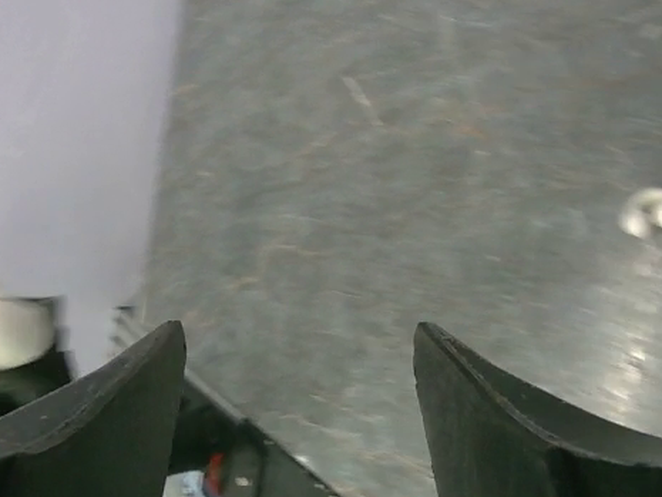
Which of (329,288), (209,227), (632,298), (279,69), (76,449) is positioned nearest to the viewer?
(76,449)

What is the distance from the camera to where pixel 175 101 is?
709 millimetres

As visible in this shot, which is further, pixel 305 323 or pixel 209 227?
pixel 209 227

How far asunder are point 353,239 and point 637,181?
212 millimetres

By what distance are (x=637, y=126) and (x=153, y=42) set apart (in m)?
0.66

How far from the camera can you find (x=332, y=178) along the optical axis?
0.47m

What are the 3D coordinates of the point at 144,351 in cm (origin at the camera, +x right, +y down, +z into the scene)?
(-4.0, 2.2, 11.8)

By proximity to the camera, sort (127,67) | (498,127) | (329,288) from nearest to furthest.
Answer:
(498,127) → (329,288) → (127,67)

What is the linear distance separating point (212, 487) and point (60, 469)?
55.6cm

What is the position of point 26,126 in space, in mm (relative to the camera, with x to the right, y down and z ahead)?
(-385, -155, 686)

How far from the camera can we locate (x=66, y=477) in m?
0.07

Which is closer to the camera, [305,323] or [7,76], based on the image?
[305,323]

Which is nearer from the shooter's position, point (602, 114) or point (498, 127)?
point (602, 114)

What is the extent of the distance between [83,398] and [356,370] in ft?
1.18

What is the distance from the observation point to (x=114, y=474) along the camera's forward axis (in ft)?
0.30

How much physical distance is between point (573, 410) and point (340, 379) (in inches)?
14.74

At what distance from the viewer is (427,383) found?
0.13 metres

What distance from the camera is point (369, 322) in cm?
43.2

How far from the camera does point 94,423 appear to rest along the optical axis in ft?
0.27

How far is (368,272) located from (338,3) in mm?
234

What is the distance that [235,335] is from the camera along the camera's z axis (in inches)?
22.55

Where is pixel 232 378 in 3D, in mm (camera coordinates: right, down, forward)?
(-102, 135, 574)

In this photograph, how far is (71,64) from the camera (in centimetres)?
70.4
